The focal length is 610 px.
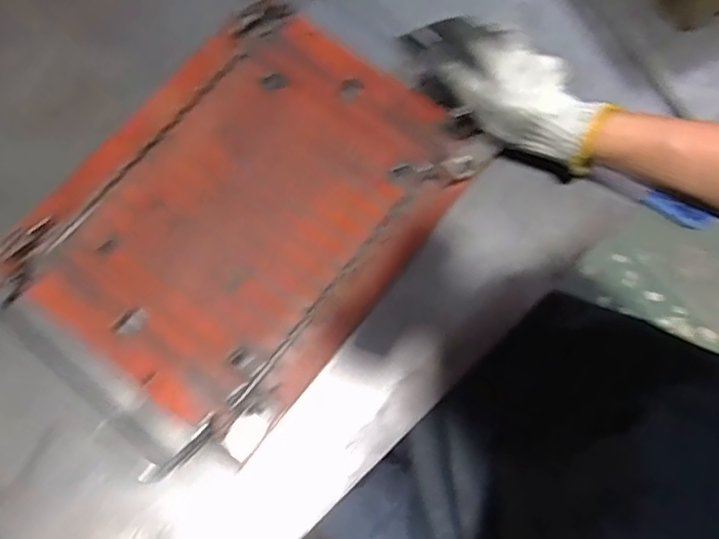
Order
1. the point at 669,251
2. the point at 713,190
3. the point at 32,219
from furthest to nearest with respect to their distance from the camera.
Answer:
1. the point at 669,251
2. the point at 32,219
3. the point at 713,190

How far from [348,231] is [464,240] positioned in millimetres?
88

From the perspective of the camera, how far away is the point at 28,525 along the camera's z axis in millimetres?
413

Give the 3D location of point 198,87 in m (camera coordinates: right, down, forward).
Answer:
(-0.127, -0.143, 0.486)

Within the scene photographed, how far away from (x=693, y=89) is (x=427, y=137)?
0.787 ft

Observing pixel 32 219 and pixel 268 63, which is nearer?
pixel 32 219

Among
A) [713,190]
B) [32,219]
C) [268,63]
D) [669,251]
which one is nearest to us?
[713,190]

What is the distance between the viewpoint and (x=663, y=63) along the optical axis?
0.508 metres

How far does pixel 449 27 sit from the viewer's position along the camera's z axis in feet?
1.486

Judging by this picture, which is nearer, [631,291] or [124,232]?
[124,232]

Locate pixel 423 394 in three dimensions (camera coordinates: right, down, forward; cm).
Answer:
(4.6, 9.1, 44.1)

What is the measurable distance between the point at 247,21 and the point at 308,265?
21.0 cm

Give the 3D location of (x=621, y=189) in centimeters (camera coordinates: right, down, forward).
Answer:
(20.4, -6.2, 46.7)

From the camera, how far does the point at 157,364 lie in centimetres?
42.5

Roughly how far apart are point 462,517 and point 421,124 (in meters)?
0.307

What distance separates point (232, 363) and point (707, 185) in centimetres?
33.8

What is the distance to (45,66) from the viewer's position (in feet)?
1.831

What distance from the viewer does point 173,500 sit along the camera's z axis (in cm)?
40.5

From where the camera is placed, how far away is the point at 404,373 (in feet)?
1.448

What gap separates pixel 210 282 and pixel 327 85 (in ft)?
0.607

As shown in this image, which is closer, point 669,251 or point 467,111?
point 467,111

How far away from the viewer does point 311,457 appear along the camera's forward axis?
0.417m

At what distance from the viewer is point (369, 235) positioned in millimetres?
454
